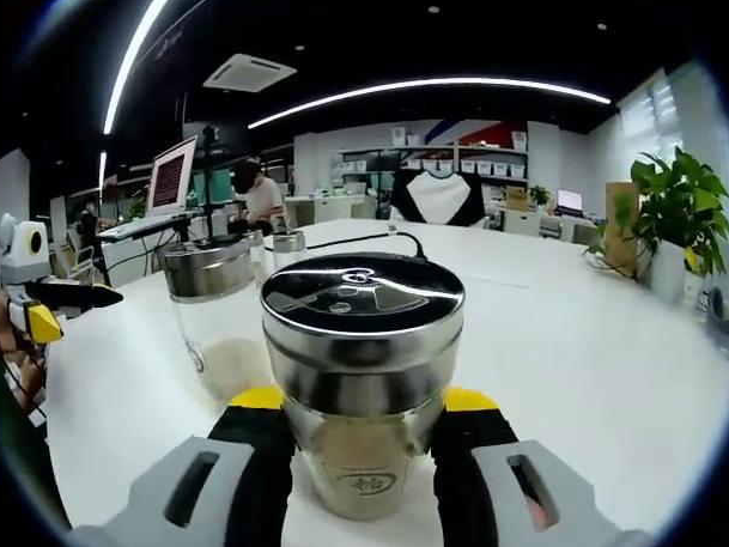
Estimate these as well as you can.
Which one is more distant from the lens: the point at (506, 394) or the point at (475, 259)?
point at (475, 259)
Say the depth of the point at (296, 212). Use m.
3.68
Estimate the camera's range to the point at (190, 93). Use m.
2.11
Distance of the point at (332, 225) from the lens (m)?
0.98
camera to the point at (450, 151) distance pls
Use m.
4.28
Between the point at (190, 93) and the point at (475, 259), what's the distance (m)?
3.82
